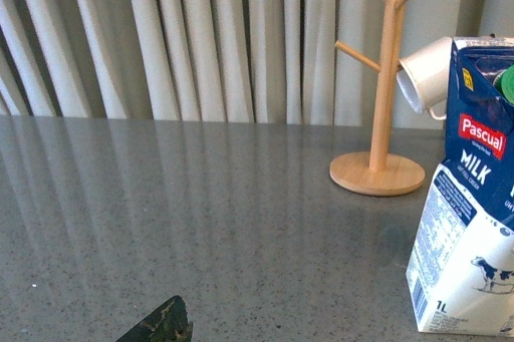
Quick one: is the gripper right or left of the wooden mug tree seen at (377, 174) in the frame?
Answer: left
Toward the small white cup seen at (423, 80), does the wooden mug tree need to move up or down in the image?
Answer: up
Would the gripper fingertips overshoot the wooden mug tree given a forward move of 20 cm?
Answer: no
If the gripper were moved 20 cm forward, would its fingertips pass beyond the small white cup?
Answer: no
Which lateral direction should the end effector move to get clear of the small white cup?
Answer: left
